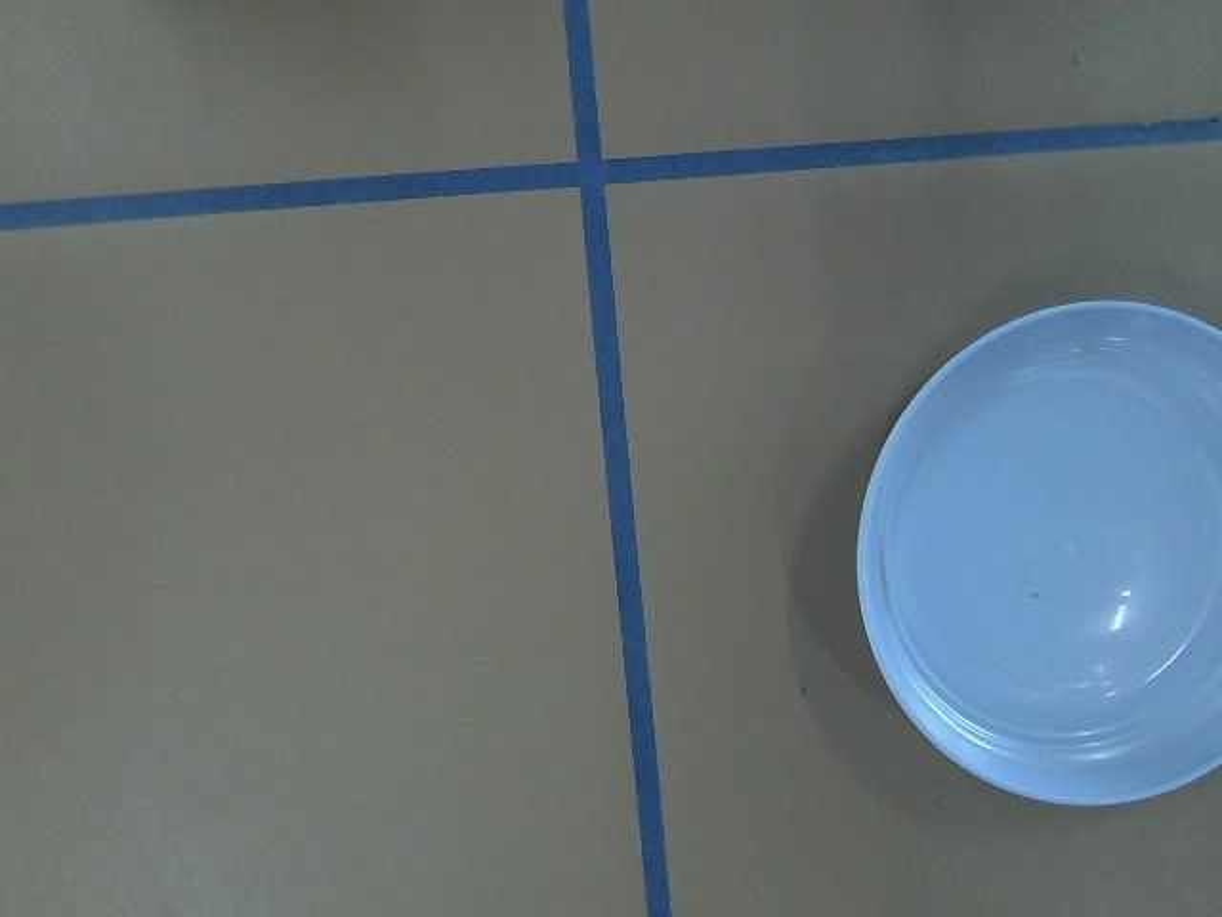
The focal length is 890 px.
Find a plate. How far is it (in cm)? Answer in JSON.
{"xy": [1060, 556], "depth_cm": 37.5}
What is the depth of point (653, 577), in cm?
36.6
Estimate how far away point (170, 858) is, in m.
0.357
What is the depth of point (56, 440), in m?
0.345
